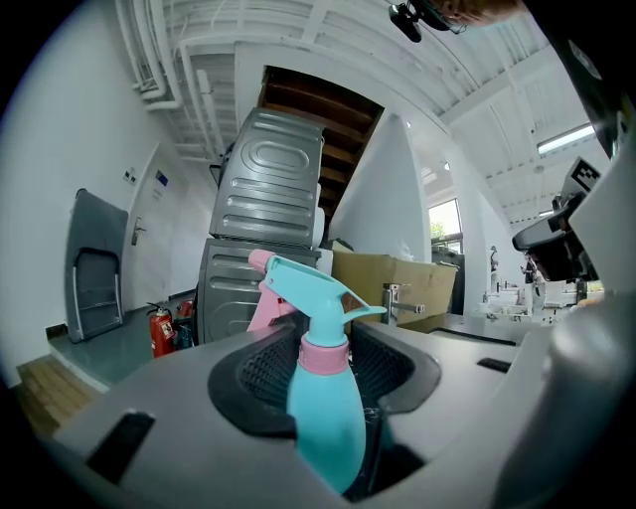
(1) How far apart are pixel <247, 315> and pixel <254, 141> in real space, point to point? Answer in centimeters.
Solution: 84.5
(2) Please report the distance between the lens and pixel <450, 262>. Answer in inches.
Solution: 49.4
